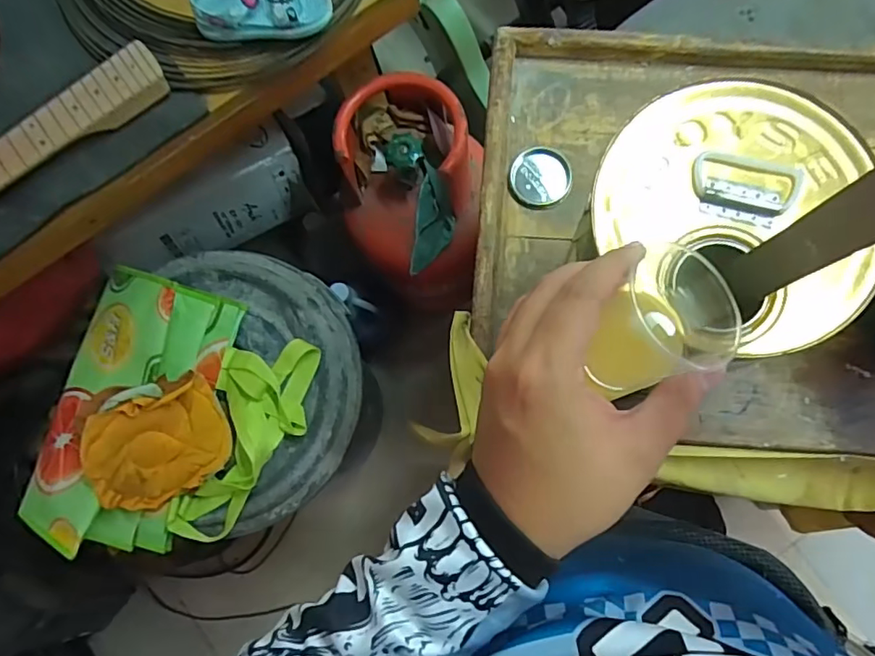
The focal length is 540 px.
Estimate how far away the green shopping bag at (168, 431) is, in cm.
75.2
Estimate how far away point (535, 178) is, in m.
0.519
